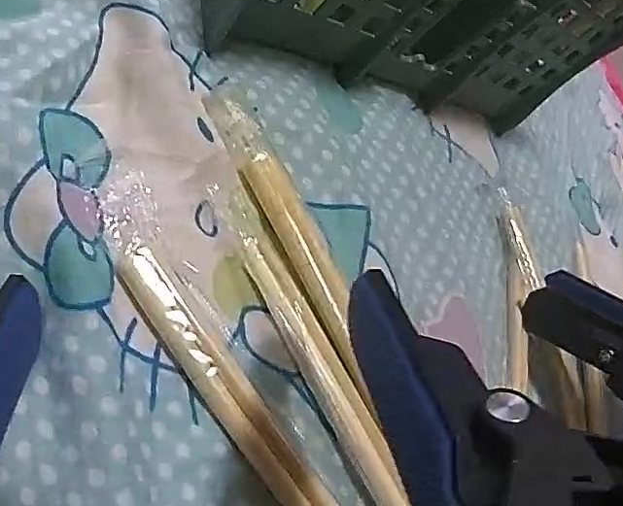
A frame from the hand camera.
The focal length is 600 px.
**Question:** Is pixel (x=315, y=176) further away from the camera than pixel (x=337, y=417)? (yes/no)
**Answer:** Yes

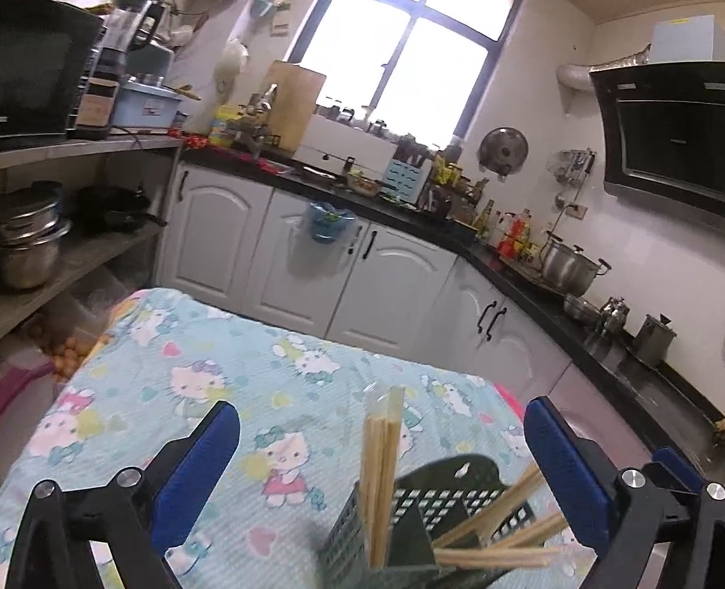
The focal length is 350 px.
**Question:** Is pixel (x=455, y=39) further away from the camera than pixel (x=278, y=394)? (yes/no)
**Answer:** Yes

